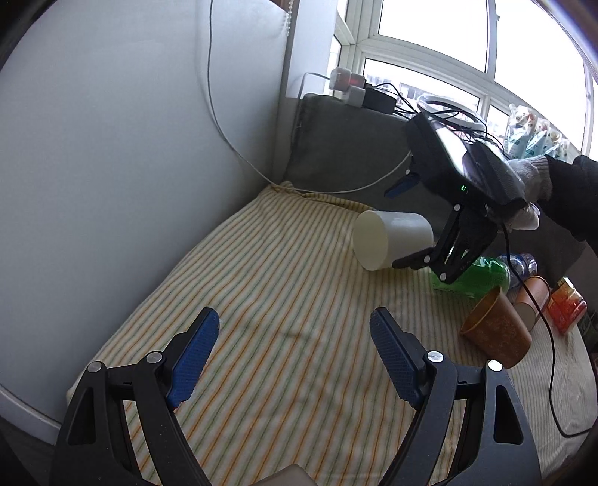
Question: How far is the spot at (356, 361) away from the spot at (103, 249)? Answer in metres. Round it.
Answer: 0.27 metres

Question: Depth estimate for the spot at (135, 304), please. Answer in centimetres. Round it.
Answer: 23 centimetres

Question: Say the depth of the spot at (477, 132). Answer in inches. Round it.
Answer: 17 inches

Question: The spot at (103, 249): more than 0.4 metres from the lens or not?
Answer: no

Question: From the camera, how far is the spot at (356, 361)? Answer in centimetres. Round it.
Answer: 18 centimetres

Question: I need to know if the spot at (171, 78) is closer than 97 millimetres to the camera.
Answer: no

